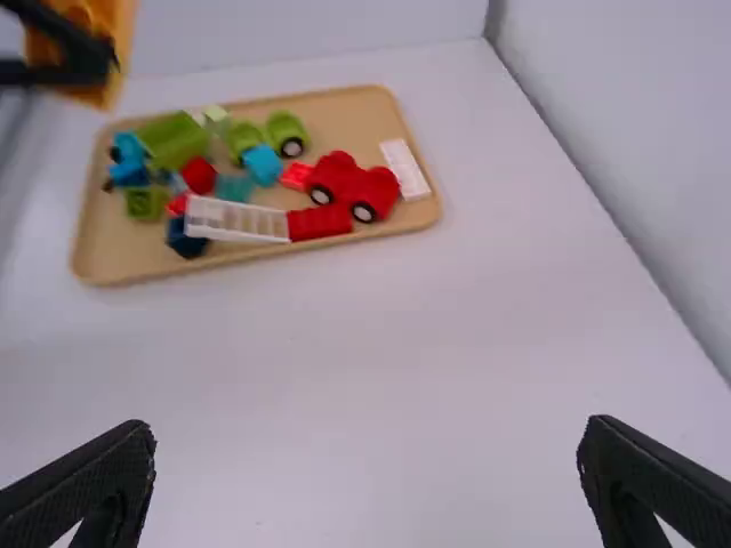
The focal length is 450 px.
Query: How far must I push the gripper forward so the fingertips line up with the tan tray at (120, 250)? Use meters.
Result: approx. 0.351 meters
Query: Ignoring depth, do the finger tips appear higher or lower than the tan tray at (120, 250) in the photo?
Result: lower
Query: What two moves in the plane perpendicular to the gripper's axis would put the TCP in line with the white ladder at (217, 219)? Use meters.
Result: left: 0.149 meters; down: 0.067 meters
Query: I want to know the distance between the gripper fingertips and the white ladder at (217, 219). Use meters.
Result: approx. 0.387 meters
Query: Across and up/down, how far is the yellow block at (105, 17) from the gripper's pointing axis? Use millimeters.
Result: left: 110 millimeters; up: 90 millimeters
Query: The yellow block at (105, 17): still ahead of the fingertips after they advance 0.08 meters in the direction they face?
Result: yep
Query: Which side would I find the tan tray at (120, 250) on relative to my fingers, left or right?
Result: left
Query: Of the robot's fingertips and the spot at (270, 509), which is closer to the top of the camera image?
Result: the robot's fingertips
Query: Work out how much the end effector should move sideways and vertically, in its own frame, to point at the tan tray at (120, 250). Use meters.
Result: left: 0.254 meters; down: 0.099 meters
